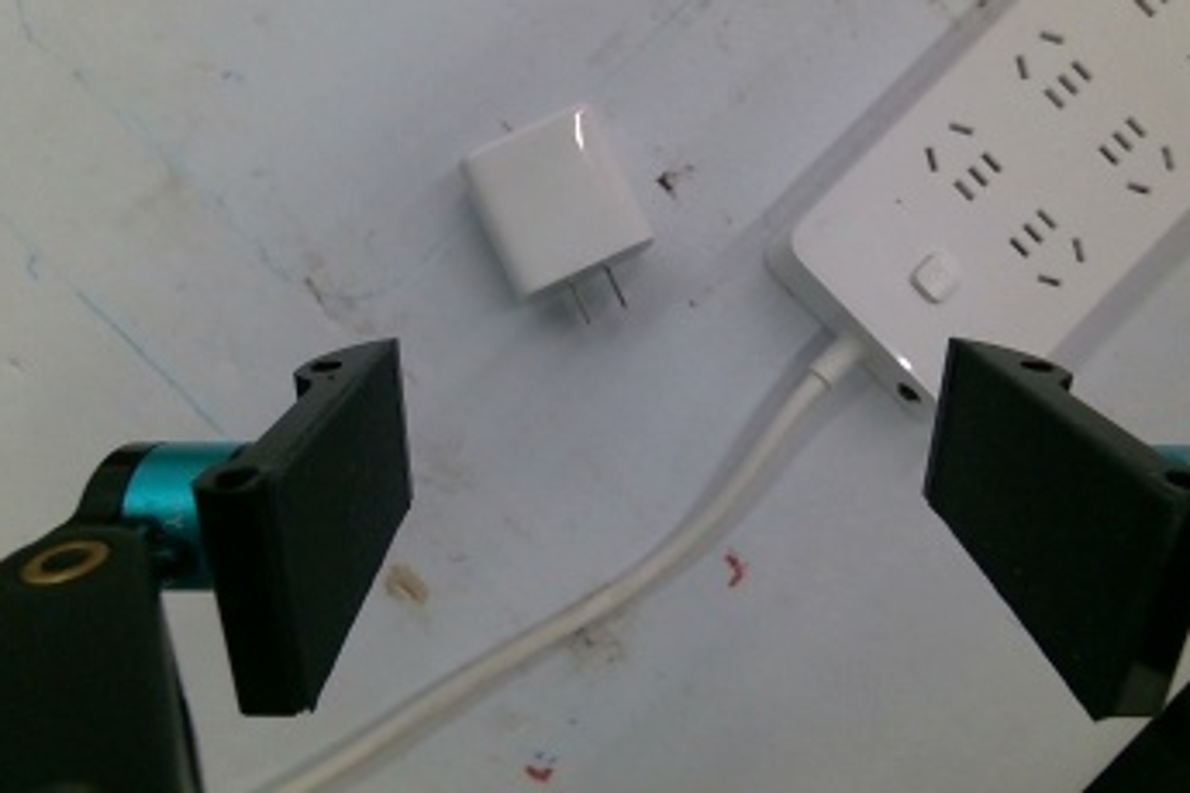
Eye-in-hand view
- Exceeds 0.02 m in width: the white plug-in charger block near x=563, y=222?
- Yes.
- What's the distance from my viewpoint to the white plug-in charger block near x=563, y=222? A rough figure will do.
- Maybe 23 cm.
